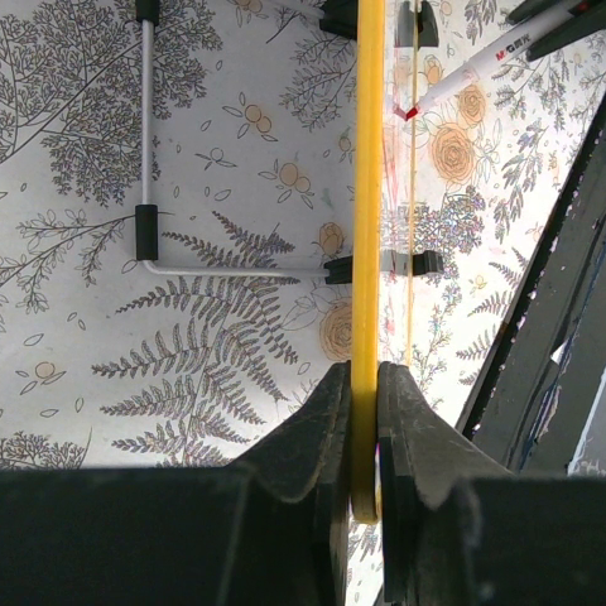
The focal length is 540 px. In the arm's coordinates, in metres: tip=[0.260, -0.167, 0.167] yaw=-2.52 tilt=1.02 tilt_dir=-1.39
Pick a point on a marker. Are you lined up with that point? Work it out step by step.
Marker: pixel (513, 43)
Spot straight below the gripper: (200, 346)
Error right in the image ≈ 0.085 m
Error up in the image ≈ 0.127 m
Image right, in the arm's axes = (cos(yaw), sin(yaw)) = (cos(-2.52), sin(-2.52)) = (-0.813, -0.582)
Image up, in the arm's axes = (-sin(yaw), cos(yaw)) = (0.582, -0.813)
Move = error right · image right + error up · image up = 0.085 · (-0.813, -0.582) + 0.127 · (0.582, -0.813) = (0.005, -0.153) m
New position = tip + move = (0.260, -0.167) + (0.005, -0.153) = (0.265, -0.320) m
Distance to move = √(0.005² + (-0.153)²) = 0.153 m
Lined up (within 0.02 m)? 0.153 ≥ 0.02, so no
